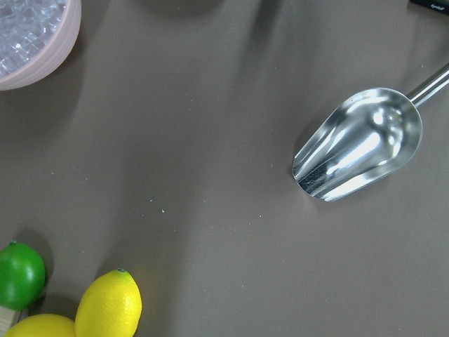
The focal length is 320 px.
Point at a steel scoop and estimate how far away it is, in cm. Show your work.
Location: (370, 137)
Endpoints: (357, 93), (396, 170)
Size in the image = sqrt((396 - 357)^2 + (170 - 93)^2) = 86 px
Real size ≈ 9.8 cm
Distance = focal length * real size / size in the image = 320 * 9.8 / 86 = 36.5 cm
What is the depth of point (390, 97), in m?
0.362
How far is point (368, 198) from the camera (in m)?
0.396
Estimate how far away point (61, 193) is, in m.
0.390
